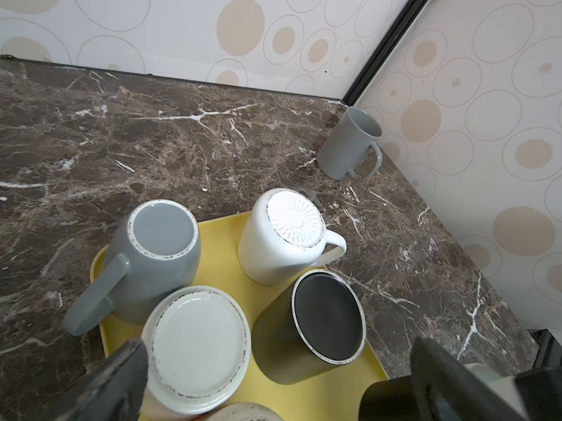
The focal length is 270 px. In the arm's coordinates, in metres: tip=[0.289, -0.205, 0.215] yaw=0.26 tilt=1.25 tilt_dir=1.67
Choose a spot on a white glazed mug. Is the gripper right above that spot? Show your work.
White glazed mug: pixel (285, 236)
Where the gripper would land: (196, 412)
Offset right in the image ~ 0.062 m
Offset up in the image ~ 0.141 m
Image right, in the arm's axes = (cos(yaw), sin(yaw)) = (cos(0.26), sin(0.26)) = (0.966, 0.257)
Image up, in the arm's axes = (-sin(yaw), cos(yaw)) = (-0.257, 0.966)
Move = offset right * image right + offset up * image up = 0.062 * (0.966, 0.257) + 0.141 * (-0.257, 0.966) = (0.024, 0.152) m
Goal = tip + move = (0.289, -0.205) + (0.024, 0.152) = (0.313, -0.053) m
Length of the move = sqrt(0.024**2 + 0.152**2) = 0.154 m
Lined up (within 0.02 m)? 0.154 >= 0.02, so no
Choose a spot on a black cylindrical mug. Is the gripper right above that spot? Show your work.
Black cylindrical mug: pixel (309, 332)
Where the gripper would land: (196, 412)
Offset right in the image ~ 0.080 m
Offset up in the image ~ 0.052 m
Image right, in the arm's axes = (cos(yaw), sin(yaw)) = (cos(0.26), sin(0.26)) = (0.966, 0.257)
Image up, in the arm's axes = (-sin(yaw), cos(yaw)) = (-0.257, 0.966)
Move = offset right * image right + offset up * image up = 0.080 * (0.966, 0.257) + 0.052 * (-0.257, 0.966) = (0.064, 0.071) m
Goal = tip + move = (0.289, -0.205) + (0.064, 0.071) = (0.353, -0.134) m
Length of the move = sqrt(0.064**2 + 0.071**2) = 0.096 m
Lined up (within 0.02 m)? 0.096 >= 0.02, so no
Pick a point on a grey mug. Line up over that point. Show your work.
Grey mug: pixel (357, 133)
Where the gripper would land: (196, 412)
Offset right in the image ~ 0.199 m
Offset up in the image ~ 0.376 m
Image right, in the arm's axes = (cos(yaw), sin(yaw)) = (cos(0.26), sin(0.26)) = (0.966, 0.257)
Image up, in the arm's axes = (-sin(yaw), cos(yaw)) = (-0.257, 0.966)
Move = offset right * image right + offset up * image up = 0.199 * (0.966, 0.257) + 0.376 * (-0.257, 0.966) = (0.096, 0.414) m
Goal = tip + move = (0.289, -0.205) + (0.096, 0.414) = (0.385, 0.209) m
Length of the move = sqrt(0.096**2 + 0.414**2) = 0.425 m
Already lined up (within 0.02 m)? 0.425 >= 0.02, so no
